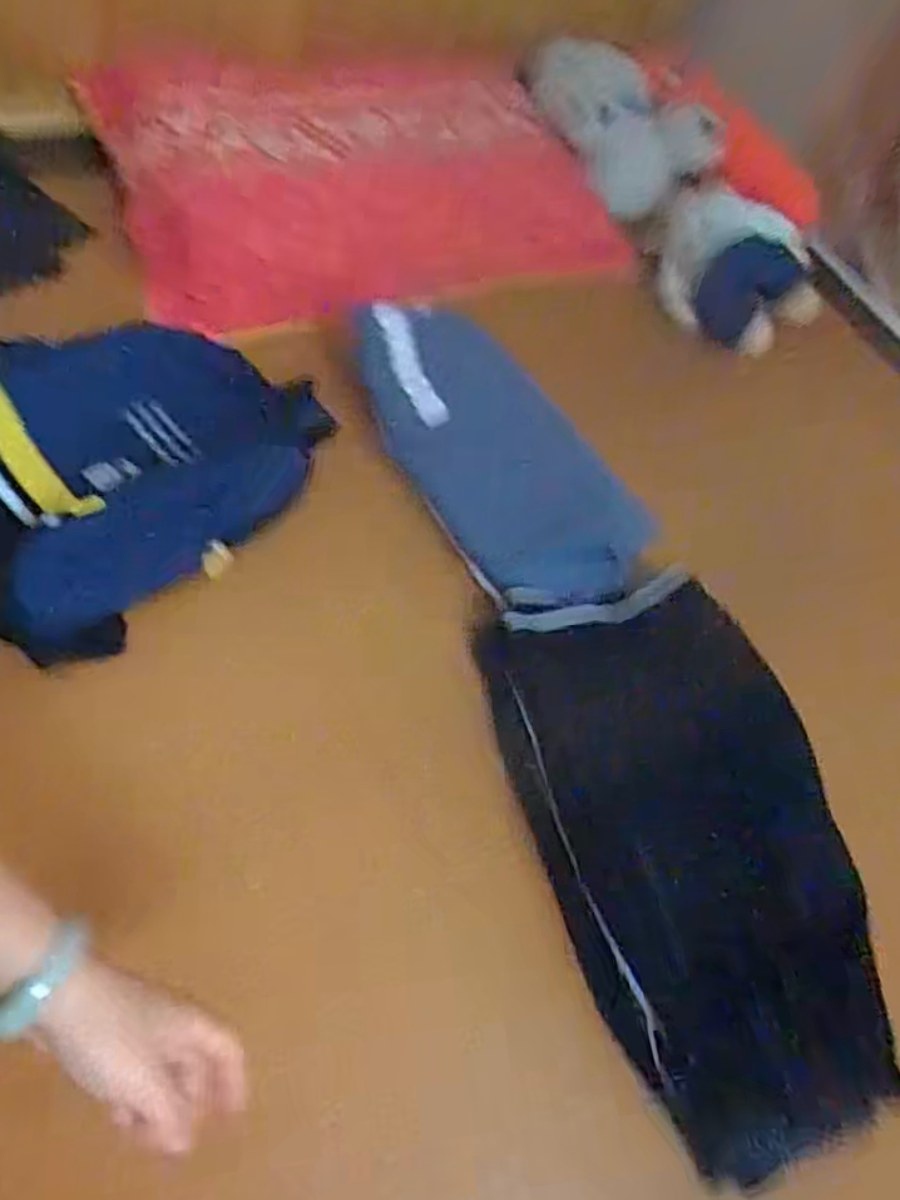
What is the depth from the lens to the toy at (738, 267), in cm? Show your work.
Opposite edges: (724, 183), (724, 348)
Real span across the view: about 22.2 cm
Span in the image = 348 - 183 = 165 px
Focal length: about 780 px
Distance from the camera = focal length * real span / span in the image = 780 * 22.2 / 165 = 104.9 cm
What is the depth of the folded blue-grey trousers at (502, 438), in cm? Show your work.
Opposite edges: (357, 308), (610, 598)
Real span across the view: about 41.4 cm
Span in the image = sqrt((610 - 357)^2 + (598 - 308)^2) = 385 px
Distance from the camera = focal length * real span / span in the image = 780 * 41.4 / 385 = 83.9 cm
